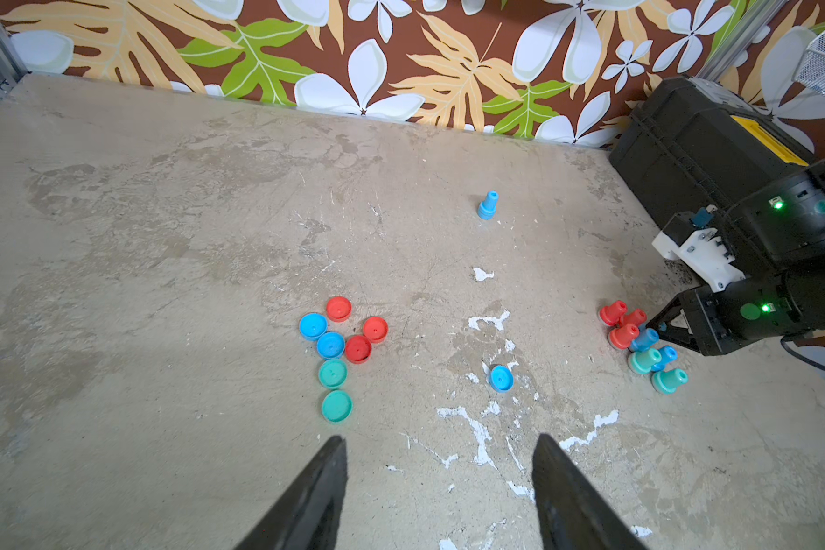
Quick sanity check: is the seven caps at (x=339, y=350) closer than 15 cm to the end effector tips?
No.

